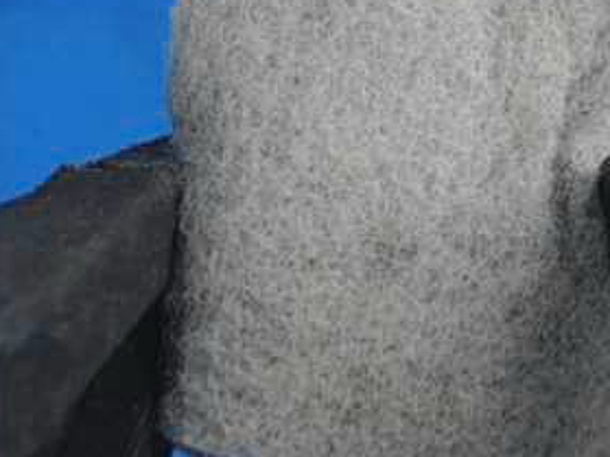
(1) So how far away from us is point (399, 429) in this picture? Report lengths in mm. Digits only.
Solution: 121
(2) What depth does the camera see point (490, 451) at? Report lengths in mm. Digits only.
Solution: 122
(3) How far would I have to move to get from point (296, 322) to point (320, 451) in a straight line? Report lengths in mm. Digits only.
Solution: 11
(4) Say the depth of point (296, 322). Report lengths in mm. Digits only.
Solution: 120
(5) distance point (490, 451) and point (399, 429)
Report lengths in mm. Digits only.
Solution: 8
